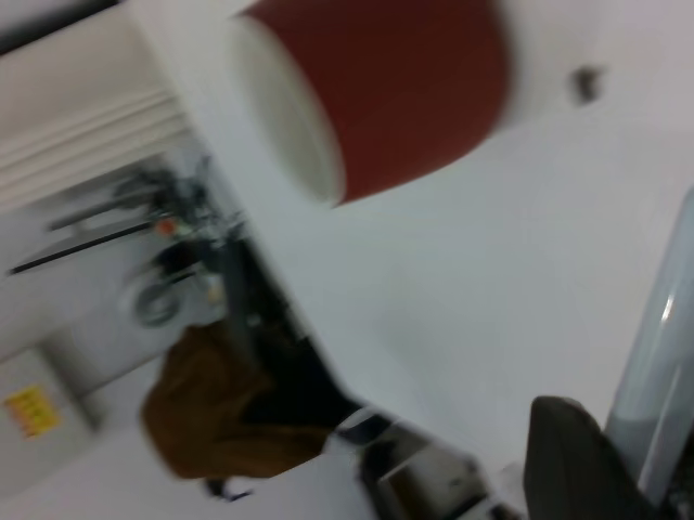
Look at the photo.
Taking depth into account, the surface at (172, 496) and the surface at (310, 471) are two feet apart.
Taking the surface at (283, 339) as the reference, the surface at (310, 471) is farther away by six feet.
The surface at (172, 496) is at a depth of ten feet.
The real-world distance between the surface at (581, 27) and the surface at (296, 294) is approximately two feet.
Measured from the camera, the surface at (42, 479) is nine feet away.
